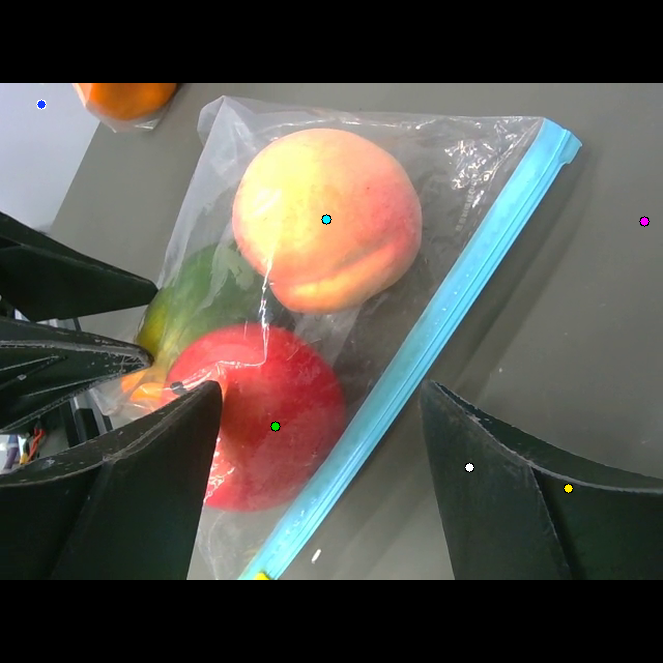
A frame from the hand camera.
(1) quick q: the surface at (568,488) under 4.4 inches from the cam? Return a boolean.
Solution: true
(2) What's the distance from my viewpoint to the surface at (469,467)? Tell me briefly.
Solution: Depth: 3.9 inches.
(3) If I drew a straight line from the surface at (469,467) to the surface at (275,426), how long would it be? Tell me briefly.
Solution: About 3.1 inches.
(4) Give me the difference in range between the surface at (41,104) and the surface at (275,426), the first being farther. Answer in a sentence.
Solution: It's 13.6 inches farther away.
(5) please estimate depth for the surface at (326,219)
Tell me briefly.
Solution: Looks like 5.9 inches.
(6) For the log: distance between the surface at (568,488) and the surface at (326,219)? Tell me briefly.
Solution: 4.6 inches or so.
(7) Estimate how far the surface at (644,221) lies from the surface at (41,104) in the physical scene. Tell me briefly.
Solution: Best guess: 25.2 inches.
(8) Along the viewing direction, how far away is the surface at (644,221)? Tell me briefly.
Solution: Close to 5.4 inches.
